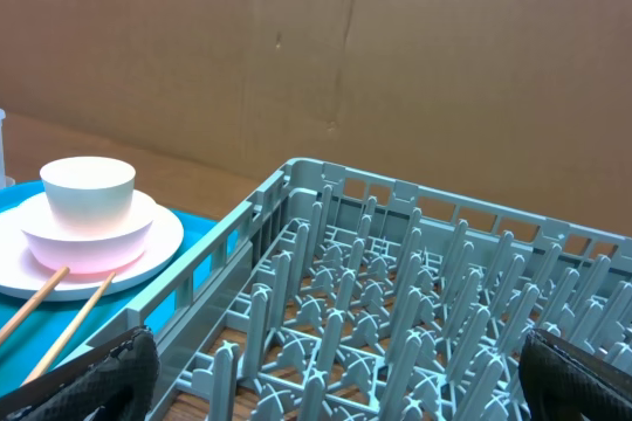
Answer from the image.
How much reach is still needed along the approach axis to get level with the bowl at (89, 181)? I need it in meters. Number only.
0.246
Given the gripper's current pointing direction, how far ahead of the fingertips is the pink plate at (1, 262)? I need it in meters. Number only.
0.211
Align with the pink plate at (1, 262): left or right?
left
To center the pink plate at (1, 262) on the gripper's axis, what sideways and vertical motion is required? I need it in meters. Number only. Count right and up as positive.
(-0.301, -0.112)
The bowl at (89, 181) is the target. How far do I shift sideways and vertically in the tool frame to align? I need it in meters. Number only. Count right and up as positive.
(-0.226, -0.048)
